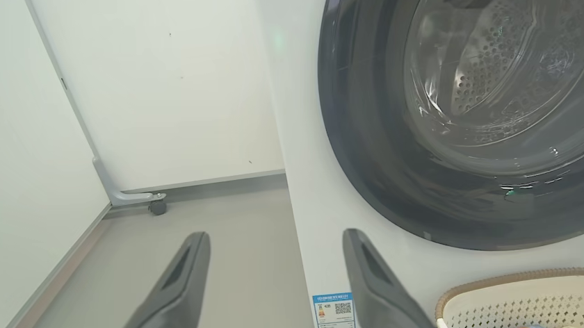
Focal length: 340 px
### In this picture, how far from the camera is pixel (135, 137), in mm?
891 millimetres

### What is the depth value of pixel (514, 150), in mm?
431 millimetres

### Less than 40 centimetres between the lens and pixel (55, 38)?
No

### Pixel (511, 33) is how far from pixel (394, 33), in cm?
15.1 centimetres

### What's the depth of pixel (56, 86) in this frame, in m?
0.761 metres

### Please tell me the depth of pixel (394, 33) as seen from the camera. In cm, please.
34.5 centimetres

